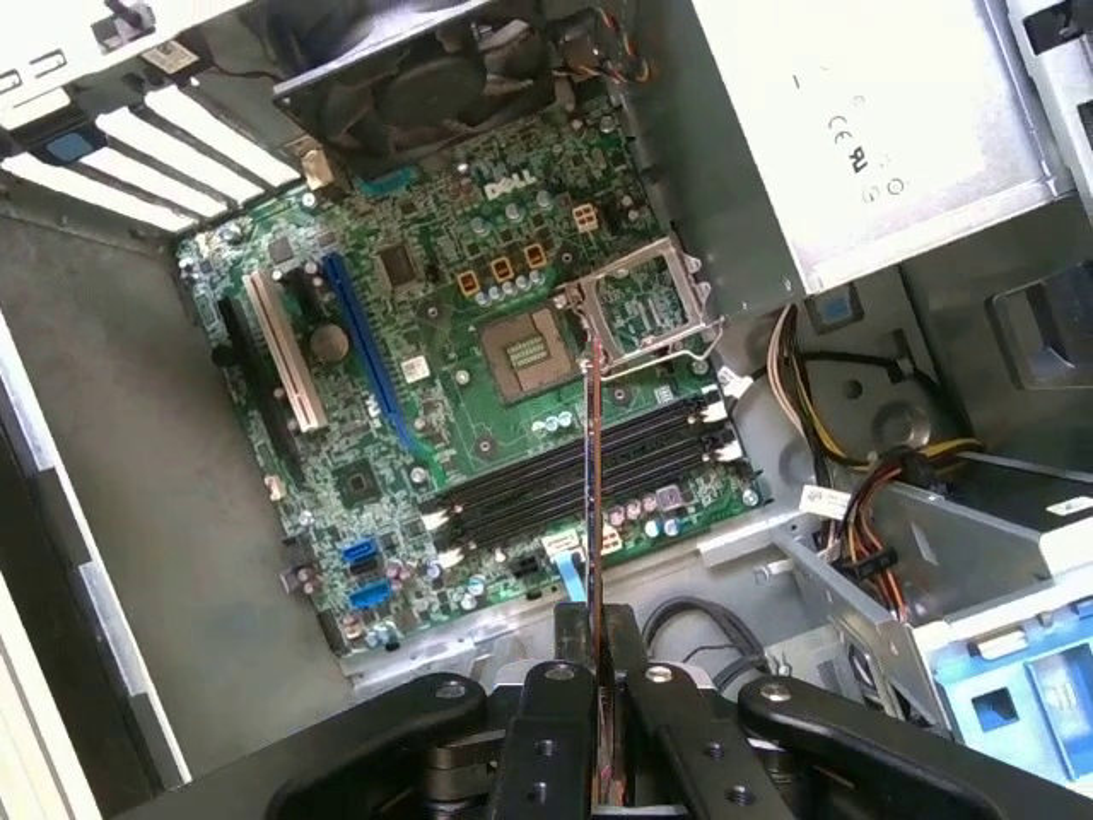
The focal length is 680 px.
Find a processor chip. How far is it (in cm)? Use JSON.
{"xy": [525, 351], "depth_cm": 34.9}
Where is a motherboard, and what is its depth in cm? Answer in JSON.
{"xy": [400, 323], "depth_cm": 35.4}
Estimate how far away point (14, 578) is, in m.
0.207
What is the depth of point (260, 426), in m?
0.362
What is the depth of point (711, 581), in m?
0.364
